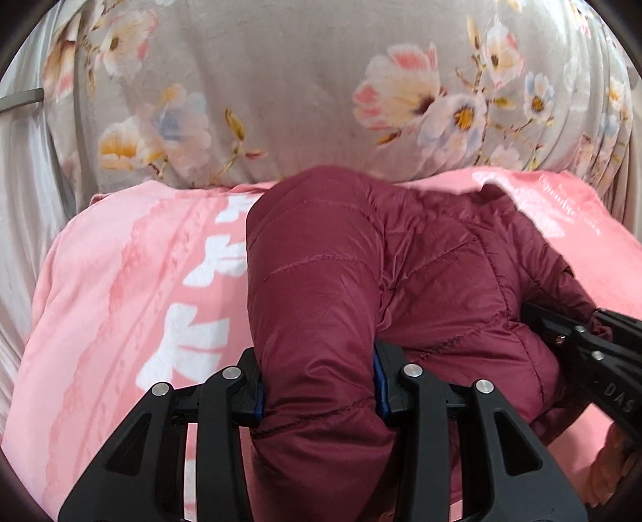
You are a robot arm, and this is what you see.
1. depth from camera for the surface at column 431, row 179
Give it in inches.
~20.5 in
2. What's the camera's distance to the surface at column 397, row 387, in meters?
~0.073 m
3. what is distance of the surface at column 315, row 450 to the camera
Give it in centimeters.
~6.4 cm
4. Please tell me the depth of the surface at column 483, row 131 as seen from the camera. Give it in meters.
~0.461 m
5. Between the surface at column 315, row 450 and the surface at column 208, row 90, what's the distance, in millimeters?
~502 mm
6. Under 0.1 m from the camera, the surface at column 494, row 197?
No
